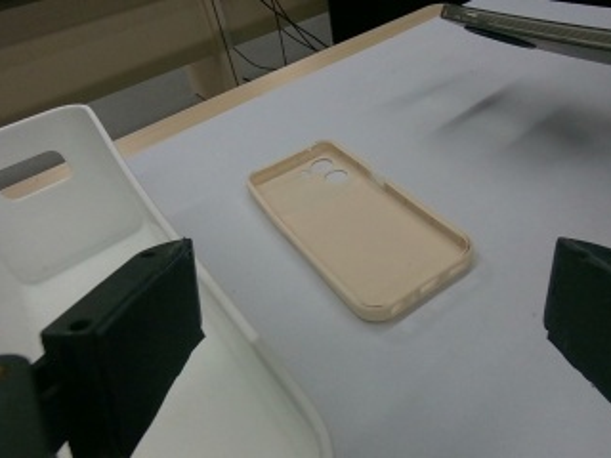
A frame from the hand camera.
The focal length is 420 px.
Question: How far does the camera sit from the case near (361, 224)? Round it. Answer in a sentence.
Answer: The depth at the case near (361, 224) is 27 cm.

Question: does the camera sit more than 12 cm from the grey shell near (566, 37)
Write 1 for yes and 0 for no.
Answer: 1

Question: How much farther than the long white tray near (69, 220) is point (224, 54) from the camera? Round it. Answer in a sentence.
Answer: Seen from the camera, point (224, 54) lies further off than the long white tray near (69, 220) by about 140 cm.

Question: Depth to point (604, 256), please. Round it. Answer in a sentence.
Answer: Point (604, 256) is at a depth of 8 cm.

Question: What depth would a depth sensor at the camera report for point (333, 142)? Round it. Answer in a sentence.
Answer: Point (333, 142) sits 34 cm from the camera.

